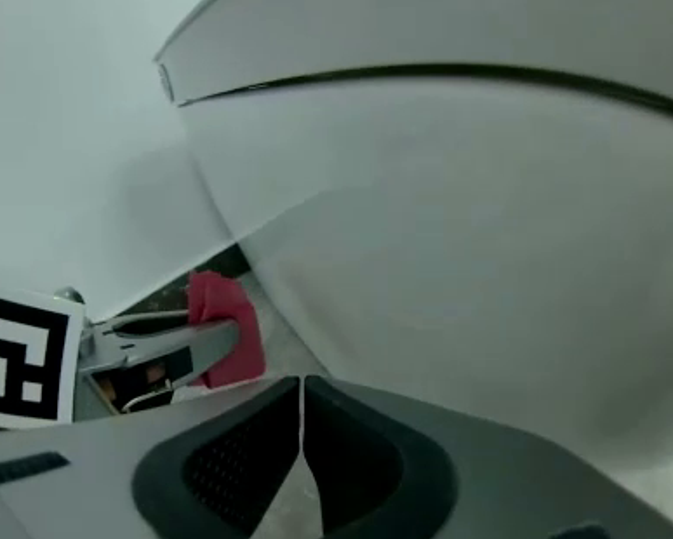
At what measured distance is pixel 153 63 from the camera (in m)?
0.319

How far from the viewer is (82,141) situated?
0.978ft

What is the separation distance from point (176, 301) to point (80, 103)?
46.0cm

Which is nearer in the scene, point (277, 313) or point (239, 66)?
point (239, 66)

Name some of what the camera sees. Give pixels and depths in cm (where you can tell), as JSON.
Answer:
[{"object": "cloth", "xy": [246, 350], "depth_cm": 22.5}, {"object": "bowl", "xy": [533, 251]}]

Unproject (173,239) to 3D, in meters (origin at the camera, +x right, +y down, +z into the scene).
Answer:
(-0.349, -0.063, 0.499)

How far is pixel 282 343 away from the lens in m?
0.513

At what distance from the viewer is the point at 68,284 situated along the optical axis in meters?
0.371

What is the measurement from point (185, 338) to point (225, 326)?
45 mm

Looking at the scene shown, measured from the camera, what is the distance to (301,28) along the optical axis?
0.075 m

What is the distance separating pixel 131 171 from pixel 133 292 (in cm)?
26.4

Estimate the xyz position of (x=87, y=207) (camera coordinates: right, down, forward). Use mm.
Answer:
(-448, -109, 351)

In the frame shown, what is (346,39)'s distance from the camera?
68 millimetres

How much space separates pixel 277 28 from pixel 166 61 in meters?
0.231

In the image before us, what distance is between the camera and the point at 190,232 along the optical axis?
52.0 cm

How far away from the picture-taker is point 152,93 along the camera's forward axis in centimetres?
34.4

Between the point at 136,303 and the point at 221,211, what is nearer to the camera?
the point at 221,211

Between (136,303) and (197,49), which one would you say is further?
(136,303)
